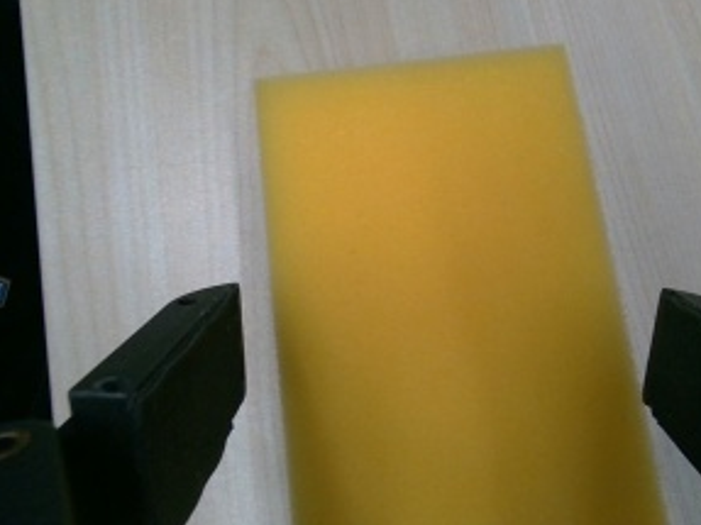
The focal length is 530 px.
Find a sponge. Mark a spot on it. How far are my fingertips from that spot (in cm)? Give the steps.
Where the fingertips would meet: pixel (434, 304), depth ~ 11.2 cm
Sponge: pixel (470, 462), depth ~ 11.2 cm
Forward = object depth - fingertip depth = 11.2 - 11.2 = 0.0 cm
Right of the fingertips ~ 0.8 cm
Down from the fingertips ~ 3.4 cm
Total distance = sqrt(forward**2 + right**2 + down**2) = sqrt(0.0**2 + 0.8**2 + 3.4**2) = 3.5 cm
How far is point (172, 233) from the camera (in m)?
0.14
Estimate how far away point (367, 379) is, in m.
0.12
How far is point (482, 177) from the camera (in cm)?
13.7
